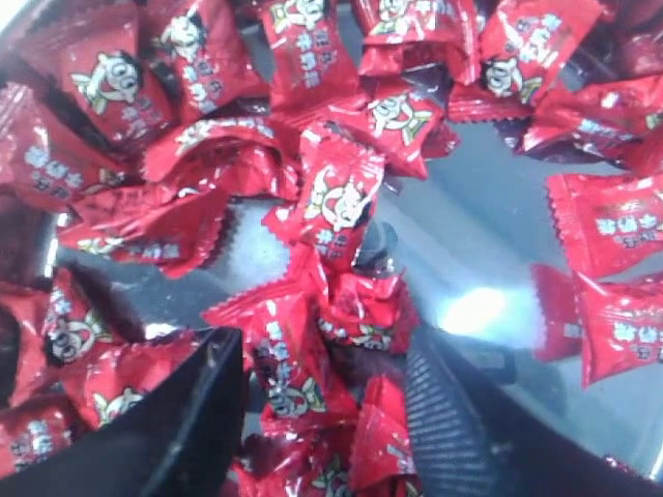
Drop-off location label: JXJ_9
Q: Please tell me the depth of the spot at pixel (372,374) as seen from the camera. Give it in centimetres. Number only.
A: 14.1
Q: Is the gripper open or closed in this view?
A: It is open
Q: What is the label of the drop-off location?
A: JXJ_9
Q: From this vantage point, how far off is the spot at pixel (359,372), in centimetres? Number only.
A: 14.2
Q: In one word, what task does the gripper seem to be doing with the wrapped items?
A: Picking
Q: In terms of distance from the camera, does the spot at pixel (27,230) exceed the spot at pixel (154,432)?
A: Yes.
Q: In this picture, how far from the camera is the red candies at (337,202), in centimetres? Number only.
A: 12.8
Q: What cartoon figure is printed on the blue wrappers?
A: The wrappers are red, not blue
